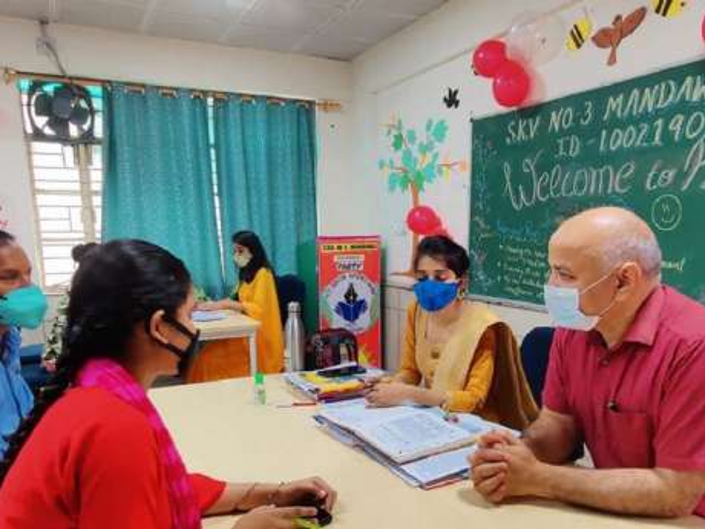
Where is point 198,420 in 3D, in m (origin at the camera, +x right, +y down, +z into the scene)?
(-0.46, 0.47, 1.56)

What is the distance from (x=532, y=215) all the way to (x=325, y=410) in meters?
1.84

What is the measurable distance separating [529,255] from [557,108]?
0.81 m

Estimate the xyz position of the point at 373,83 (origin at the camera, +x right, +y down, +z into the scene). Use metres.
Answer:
(0.18, -1.56, 4.36)

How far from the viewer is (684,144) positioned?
6.81 feet

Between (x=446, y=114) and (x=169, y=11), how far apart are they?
205 centimetres

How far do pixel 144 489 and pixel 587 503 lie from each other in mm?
814

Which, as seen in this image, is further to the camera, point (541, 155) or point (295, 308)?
point (541, 155)

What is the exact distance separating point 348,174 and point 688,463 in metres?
4.12

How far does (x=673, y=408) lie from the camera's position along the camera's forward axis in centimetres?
100

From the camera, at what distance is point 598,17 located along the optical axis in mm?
2436

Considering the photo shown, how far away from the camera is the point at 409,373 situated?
6.78 ft

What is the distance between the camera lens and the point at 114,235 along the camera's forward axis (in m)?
4.01

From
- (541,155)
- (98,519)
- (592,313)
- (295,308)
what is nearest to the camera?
(98,519)

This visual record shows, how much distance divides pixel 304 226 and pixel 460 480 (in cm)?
368

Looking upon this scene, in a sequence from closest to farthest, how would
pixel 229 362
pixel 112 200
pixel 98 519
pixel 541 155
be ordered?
1. pixel 98 519
2. pixel 541 155
3. pixel 229 362
4. pixel 112 200

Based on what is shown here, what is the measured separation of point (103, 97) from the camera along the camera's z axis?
3913 mm

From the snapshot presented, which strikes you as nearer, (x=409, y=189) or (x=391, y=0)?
(x=391, y=0)

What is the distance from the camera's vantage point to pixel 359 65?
180 inches

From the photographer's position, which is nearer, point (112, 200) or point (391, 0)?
point (391, 0)

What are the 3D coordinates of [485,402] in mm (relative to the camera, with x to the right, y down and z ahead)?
(481, 498, 1813)

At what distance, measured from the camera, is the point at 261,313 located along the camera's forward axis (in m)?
3.48

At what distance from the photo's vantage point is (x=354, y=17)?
12.0ft
